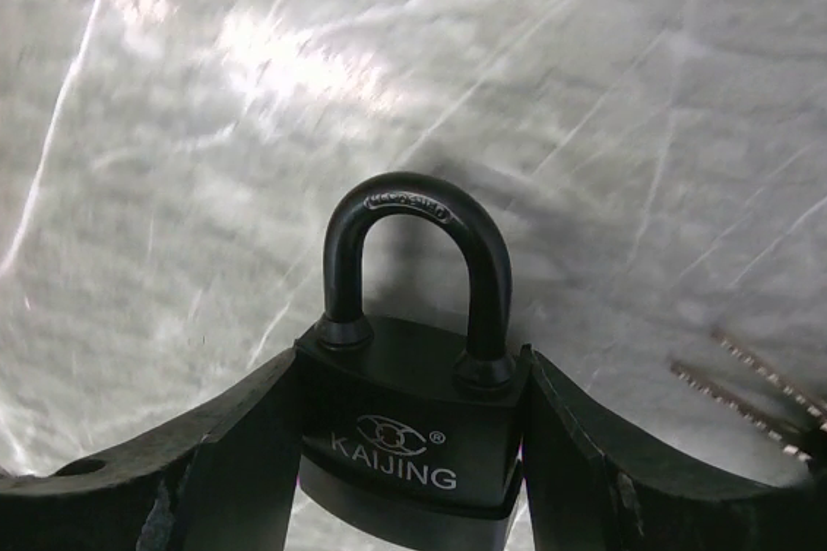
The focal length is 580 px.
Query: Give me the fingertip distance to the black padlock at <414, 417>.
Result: 1.1 inches.
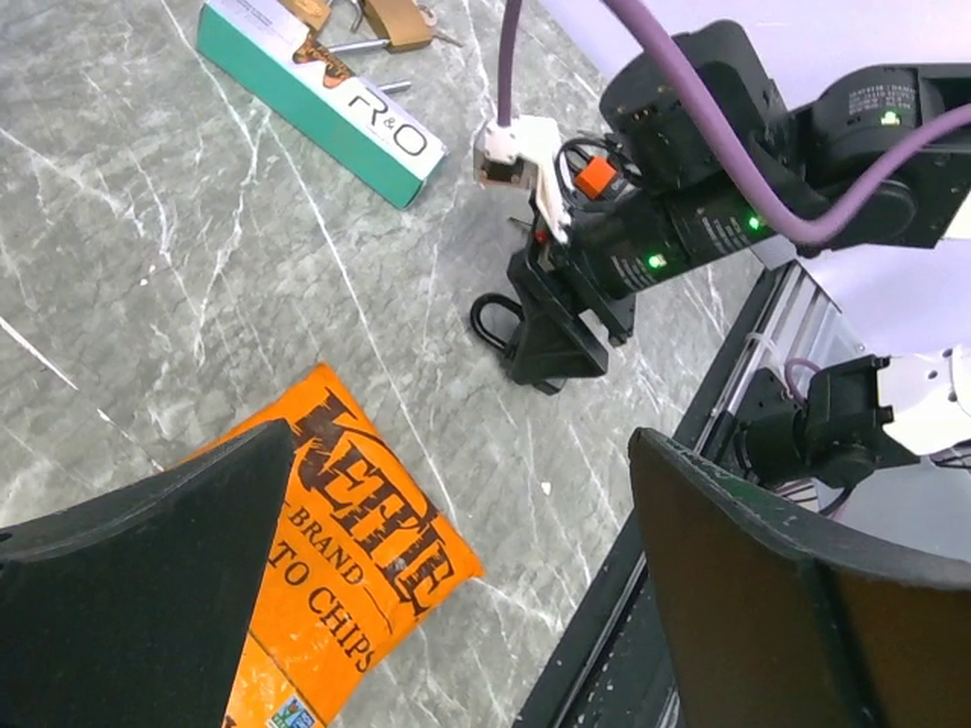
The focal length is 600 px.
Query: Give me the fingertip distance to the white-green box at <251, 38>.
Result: 15.1 inches.
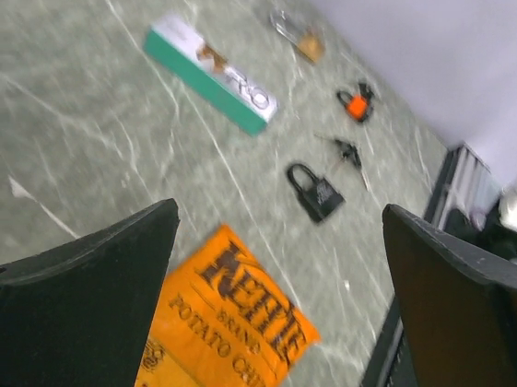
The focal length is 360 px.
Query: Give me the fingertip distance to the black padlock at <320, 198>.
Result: 13.4 inches.
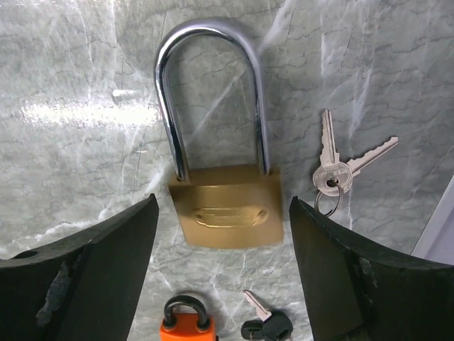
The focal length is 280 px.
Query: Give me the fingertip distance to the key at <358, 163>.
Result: 2.9 inches.
